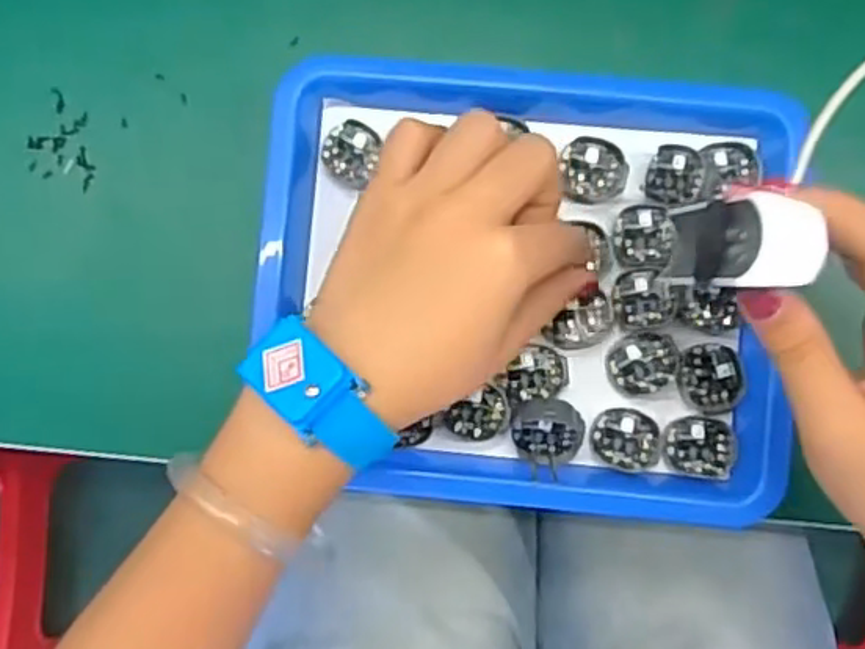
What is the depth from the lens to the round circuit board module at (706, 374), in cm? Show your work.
Edges: (710, 343), (710, 414)
Real size across the line of sight ≈ 2.9 cm
Size in the image = 414 - 343 = 71 px
Focal length ≈ 900 px
Distance from the camera = focal length × real size / size in the image = 900 × 2.9 / 71 = 36.8 cm
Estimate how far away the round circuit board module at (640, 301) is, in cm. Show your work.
Edges: (612, 301), (676, 301)
Real size across the line of sight ≈ 2.6 cm
Size in the image = 676 - 612 = 64 px
Distance from the camera = focal length × real size / size in the image = 900 × 2.6 / 64 = 36.6 cm
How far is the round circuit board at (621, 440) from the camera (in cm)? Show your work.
Edges: (590, 440), (659, 440)
Real size across the line of sight ≈ 2.9 cm
Size in the image = 659 - 590 = 69 px
Distance from the camera = focal length × real size / size in the image = 900 × 2.9 / 69 = 37.8 cm
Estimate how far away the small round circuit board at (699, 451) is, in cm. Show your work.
Edges: (662, 447), (736, 447)
Real size across the line of sight ≈ 3.0 cm
Size in the image = 736 - 662 = 74 px
Distance from the camera = focal length × real size / size in the image = 900 × 3.0 / 74 = 36.5 cm
